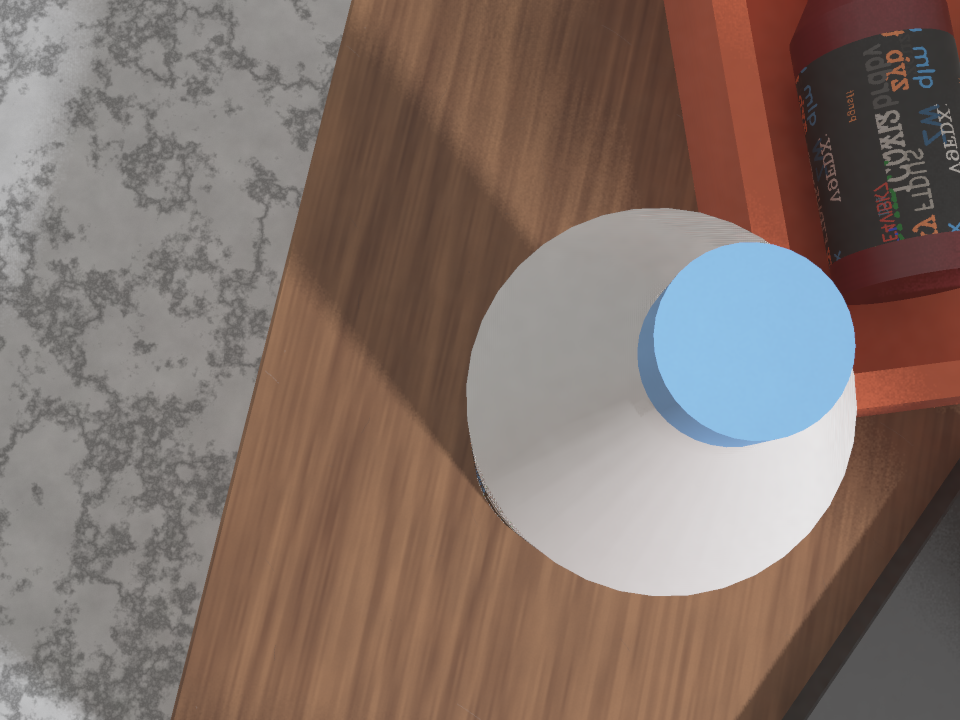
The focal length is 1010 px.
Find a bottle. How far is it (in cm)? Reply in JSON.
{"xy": [663, 401], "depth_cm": 15.7}
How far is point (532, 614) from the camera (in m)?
0.448
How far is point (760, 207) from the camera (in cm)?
39.8
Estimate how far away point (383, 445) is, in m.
0.459
